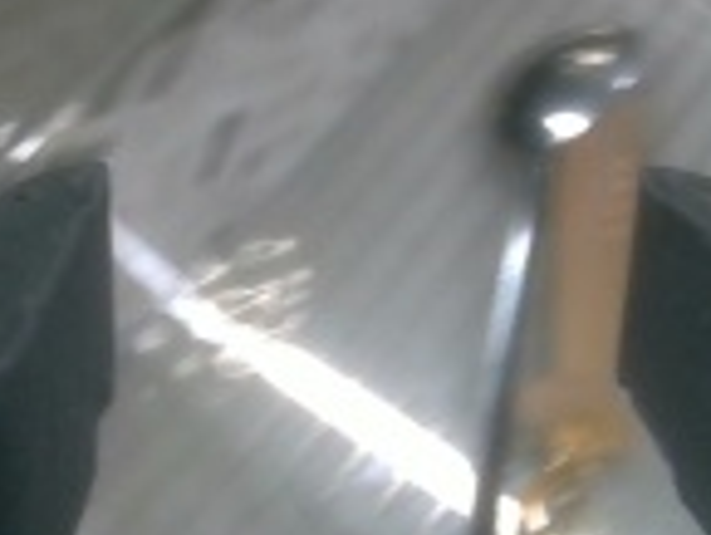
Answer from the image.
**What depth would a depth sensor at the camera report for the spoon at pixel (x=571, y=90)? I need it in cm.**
Approximately 25.1 centimetres.

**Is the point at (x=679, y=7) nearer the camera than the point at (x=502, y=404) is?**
No

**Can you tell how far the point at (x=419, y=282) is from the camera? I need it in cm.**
The camera is 25.0 centimetres from the point at (x=419, y=282).

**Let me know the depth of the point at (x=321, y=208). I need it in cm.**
Its depth is about 26.1 centimetres.

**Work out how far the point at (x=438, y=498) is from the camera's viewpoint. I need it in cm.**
Estimated at 22.6 centimetres.

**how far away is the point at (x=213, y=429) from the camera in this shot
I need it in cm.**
I'd say 23.7 centimetres.

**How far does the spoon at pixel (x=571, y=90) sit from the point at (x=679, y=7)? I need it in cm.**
My estimate is 5.3 centimetres.

